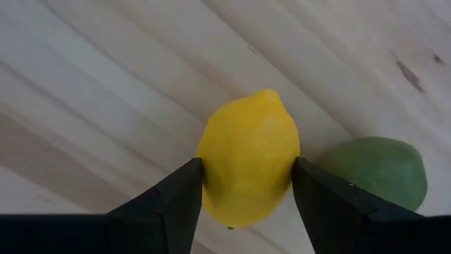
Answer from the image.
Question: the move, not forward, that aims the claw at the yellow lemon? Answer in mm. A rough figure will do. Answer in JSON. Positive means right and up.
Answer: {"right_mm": -3, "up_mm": 12}

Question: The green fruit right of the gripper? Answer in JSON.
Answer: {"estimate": true}

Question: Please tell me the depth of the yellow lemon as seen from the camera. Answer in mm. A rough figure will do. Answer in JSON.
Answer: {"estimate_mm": 94}

